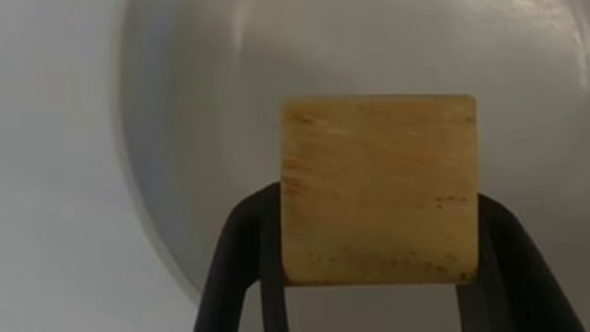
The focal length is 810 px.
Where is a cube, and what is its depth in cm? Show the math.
Position in the image: (380, 189)
Endpoints: (280, 192), (478, 189)
Size in pixels = sqrt((478 - 280)^2 + (192 - 189)^2) = 198 px
Real size ≈ 2.7 cm
Distance from the camera = focal length * real size / size in pixels = 810 * 2.7 / 198 = 11.0 cm
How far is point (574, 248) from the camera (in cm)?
17.9
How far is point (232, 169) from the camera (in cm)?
18.5
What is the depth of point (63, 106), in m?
0.20
